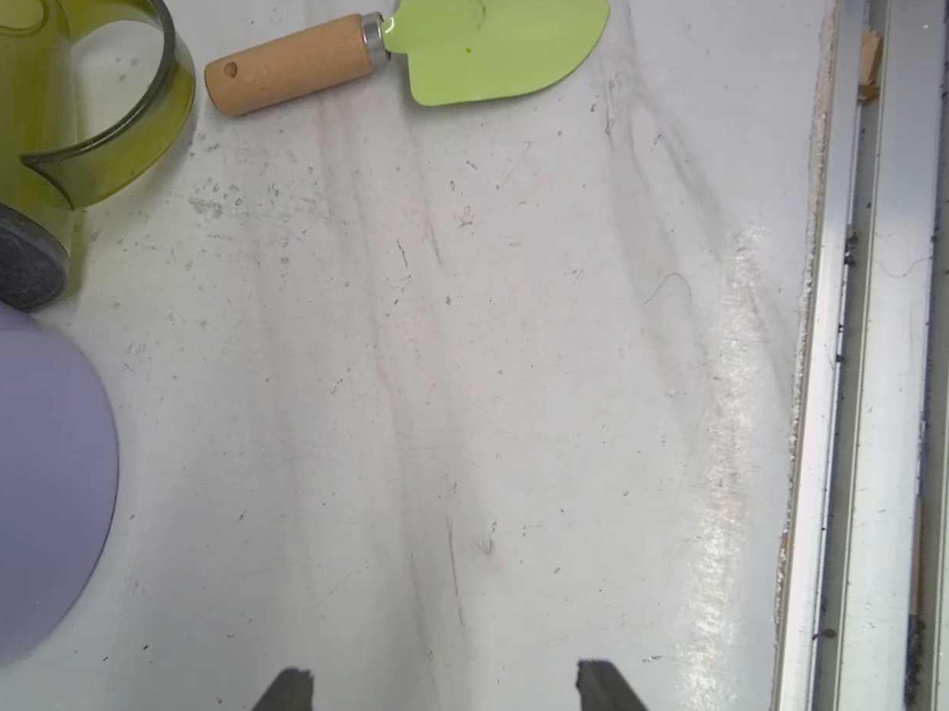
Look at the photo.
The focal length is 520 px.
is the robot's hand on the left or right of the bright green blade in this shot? left
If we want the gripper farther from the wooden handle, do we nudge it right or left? right
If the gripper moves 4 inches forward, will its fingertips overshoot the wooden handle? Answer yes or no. no
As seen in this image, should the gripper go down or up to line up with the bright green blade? up
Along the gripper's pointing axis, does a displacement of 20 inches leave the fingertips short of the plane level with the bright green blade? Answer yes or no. no
